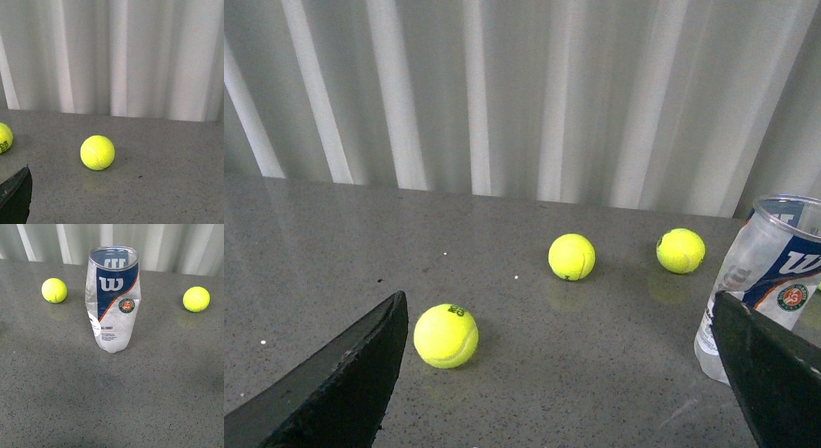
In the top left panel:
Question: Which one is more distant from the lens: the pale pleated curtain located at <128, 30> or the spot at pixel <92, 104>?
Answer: The spot at pixel <92, 104>

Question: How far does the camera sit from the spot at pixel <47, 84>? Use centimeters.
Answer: 72.5 centimeters

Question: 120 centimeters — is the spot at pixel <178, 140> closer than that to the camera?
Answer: Yep

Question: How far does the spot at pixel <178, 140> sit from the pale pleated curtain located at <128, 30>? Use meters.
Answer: 0.278 meters

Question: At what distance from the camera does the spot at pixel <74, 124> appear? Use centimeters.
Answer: 67.8 centimeters

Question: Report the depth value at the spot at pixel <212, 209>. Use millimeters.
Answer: 436 millimeters

